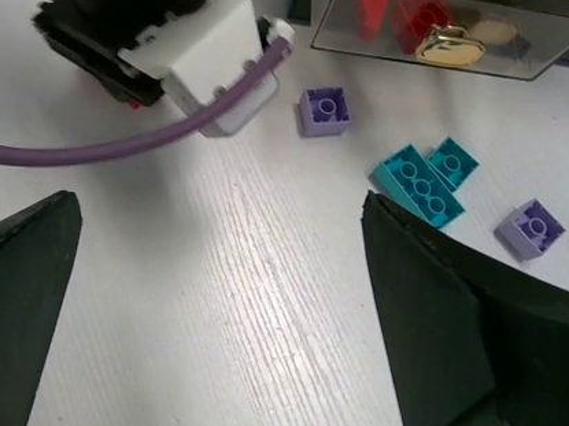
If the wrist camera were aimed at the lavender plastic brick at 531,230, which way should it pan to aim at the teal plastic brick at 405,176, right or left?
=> left
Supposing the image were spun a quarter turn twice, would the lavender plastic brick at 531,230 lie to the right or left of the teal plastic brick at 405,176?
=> left
